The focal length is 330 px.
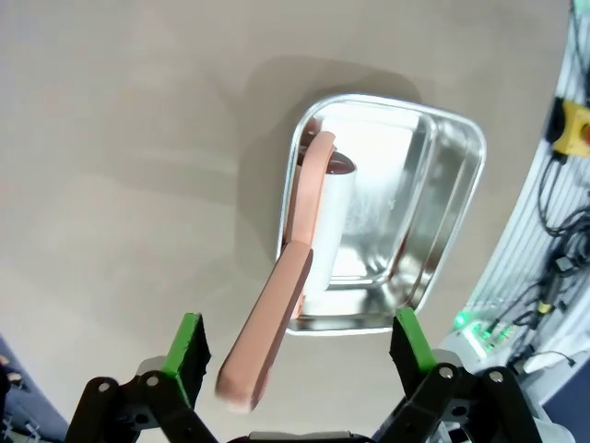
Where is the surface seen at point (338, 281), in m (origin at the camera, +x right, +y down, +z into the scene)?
(0.040, 0.050, 0.298)

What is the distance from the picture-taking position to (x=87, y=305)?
28.6cm

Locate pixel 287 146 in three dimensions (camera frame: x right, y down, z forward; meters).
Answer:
(-0.005, -0.056, 0.229)

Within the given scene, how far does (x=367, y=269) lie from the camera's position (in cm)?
30.0

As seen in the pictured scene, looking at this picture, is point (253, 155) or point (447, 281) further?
point (447, 281)

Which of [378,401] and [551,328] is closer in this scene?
[378,401]

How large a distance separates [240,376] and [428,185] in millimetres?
201

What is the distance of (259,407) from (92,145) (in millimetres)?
396

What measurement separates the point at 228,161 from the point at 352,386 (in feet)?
1.160

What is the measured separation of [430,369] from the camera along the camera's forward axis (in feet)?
0.313

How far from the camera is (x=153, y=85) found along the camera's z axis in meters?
0.192

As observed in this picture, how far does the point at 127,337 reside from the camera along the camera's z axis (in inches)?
12.46

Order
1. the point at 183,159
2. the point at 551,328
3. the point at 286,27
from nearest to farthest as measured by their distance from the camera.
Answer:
1. the point at 286,27
2. the point at 183,159
3. the point at 551,328

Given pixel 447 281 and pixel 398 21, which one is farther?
pixel 447 281

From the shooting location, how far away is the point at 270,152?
0.756 ft

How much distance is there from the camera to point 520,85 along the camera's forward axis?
0.218 meters

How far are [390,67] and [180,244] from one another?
0.208 m

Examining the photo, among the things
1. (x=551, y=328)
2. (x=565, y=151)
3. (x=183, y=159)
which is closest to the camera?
(x=183, y=159)

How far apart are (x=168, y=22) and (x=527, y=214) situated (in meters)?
0.595

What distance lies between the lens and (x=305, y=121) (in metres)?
0.165

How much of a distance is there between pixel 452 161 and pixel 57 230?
0.319 m

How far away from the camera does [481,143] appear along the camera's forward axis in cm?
18.1

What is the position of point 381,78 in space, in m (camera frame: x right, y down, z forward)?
(0.060, -0.101, 0.209)
